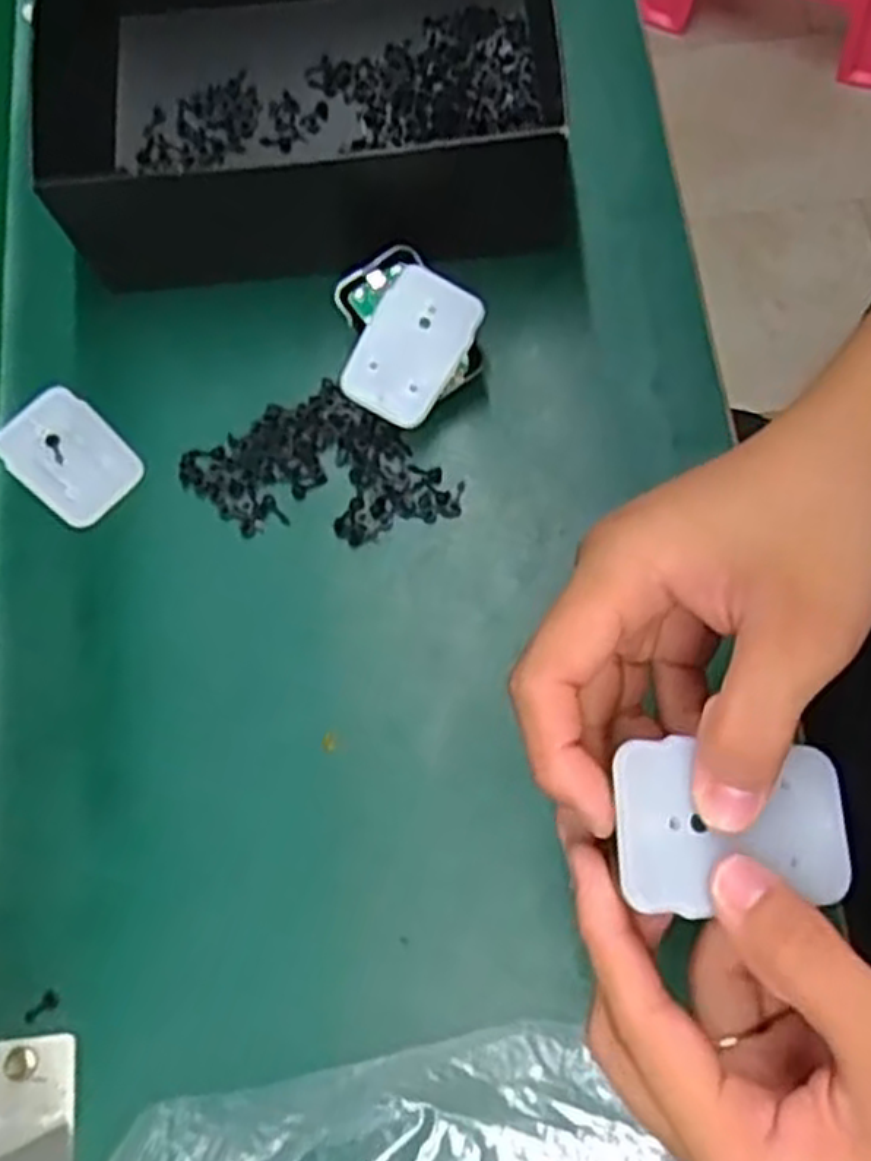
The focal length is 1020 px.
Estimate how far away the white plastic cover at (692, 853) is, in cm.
27.3
